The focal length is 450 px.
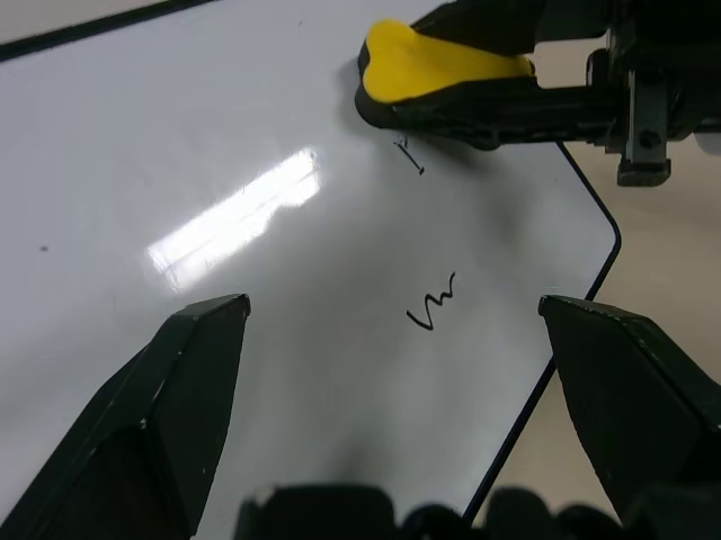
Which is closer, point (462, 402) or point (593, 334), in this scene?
point (593, 334)

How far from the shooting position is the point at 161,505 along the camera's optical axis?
0.065 meters

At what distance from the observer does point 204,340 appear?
7.5 cm

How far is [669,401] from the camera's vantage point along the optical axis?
0.064m

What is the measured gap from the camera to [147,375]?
0.064 metres

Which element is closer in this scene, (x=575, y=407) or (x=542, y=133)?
(x=575, y=407)

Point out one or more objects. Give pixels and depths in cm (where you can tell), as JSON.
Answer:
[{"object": "short stroke", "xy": [414, 158], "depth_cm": 17.7}, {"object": "whiteboard", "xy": [169, 145]}]

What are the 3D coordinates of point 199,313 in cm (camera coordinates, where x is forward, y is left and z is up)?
(7.9, 2.8, -0.7)

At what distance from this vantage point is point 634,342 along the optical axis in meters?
0.071

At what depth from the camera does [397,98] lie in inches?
6.15

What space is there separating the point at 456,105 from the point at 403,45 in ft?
0.103

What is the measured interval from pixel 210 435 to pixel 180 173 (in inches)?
3.47

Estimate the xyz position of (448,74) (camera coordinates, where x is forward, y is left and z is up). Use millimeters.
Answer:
(157, -31, 70)

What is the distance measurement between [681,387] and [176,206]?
127 mm

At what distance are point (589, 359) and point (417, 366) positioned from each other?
78 millimetres

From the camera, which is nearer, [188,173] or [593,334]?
[593,334]

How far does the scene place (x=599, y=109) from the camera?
14.2 cm

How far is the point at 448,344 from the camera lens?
165 millimetres
